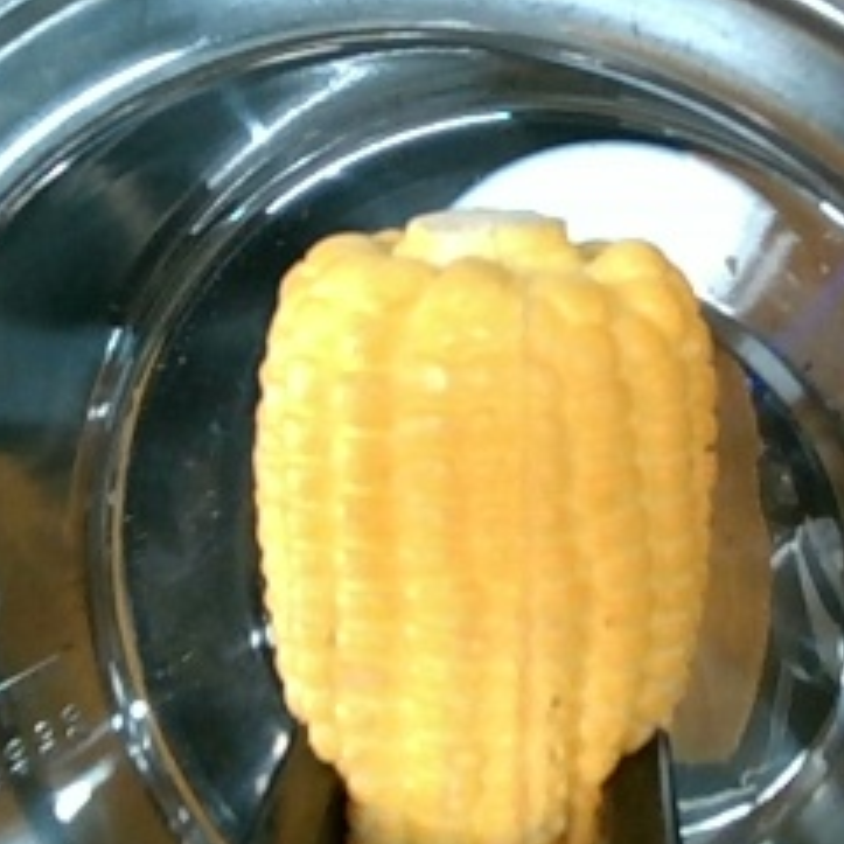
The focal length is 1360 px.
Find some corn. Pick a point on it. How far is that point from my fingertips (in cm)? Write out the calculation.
Where the fingertips would meet: pixel (487, 810), depth: about 16.4 cm
Corn: pixel (485, 418), depth: about 13.9 cm
Ahead = object depth - fingertip depth = 13.9 - 16.4 = -2.5 cm
Right of the fingertips: about 0.1 cm
Down from the fingertips: about -4.9 cm
Straight-line distance = sqrt(ahead^2 + right^2 + down^2) = sqrt((-2.5)^2 + 0.1^2 + (-4.9)^2) = 5.5 cm
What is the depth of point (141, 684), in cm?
26.4
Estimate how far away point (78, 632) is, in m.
0.26
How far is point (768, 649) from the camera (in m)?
0.28
